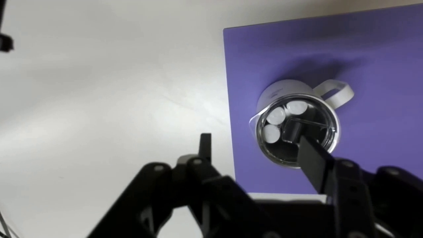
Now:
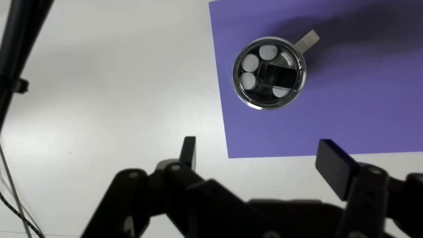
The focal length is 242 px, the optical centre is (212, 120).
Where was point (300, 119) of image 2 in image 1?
hidden
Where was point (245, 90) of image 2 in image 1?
[267, 144]
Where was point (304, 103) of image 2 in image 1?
hidden
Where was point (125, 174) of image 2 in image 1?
on the gripper
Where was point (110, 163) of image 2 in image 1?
[108, 189]
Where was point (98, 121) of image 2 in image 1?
[94, 147]
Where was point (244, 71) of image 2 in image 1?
[267, 123]
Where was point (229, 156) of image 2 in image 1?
hidden
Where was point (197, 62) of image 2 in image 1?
[207, 93]
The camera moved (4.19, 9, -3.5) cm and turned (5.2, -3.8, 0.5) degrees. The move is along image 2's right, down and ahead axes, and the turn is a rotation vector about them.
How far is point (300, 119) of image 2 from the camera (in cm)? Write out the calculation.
Same point in image 1: hidden, so can't triangulate
Depth: about 38.9 cm
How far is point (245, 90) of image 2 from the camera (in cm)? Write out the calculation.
Same point in image 1: (267, 144)
Lens distortion: small
With the camera's turn undone = (267, 144) rotated by (-5.2, 3.8, -0.5) degrees = (285, 167)
Parallax in y = 167 - 90 = 77 px
Pixels from centre = 167 - 120 = 47 px
Depth = (focal length * move down - pixels from centre * move ahead) / parallax = (242 * 9 - 47 * (-3.5)) / 77 = (2178 - (-164.5)) / 77 = 2342.5 / 77 = 30.4 cm
